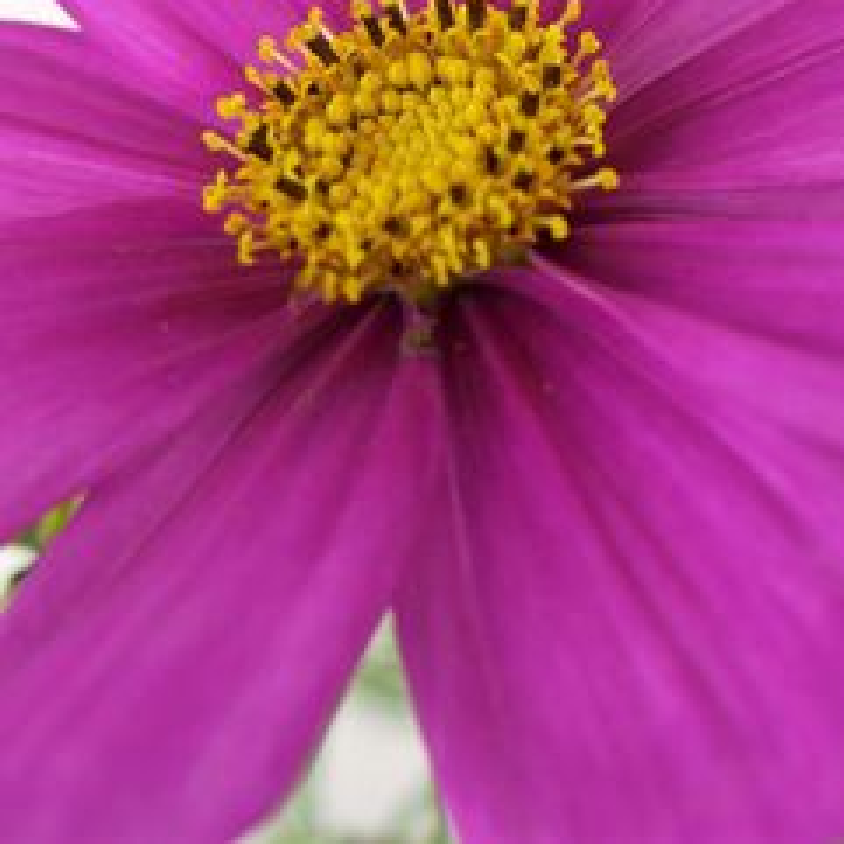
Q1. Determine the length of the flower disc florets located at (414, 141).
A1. 0.7in.

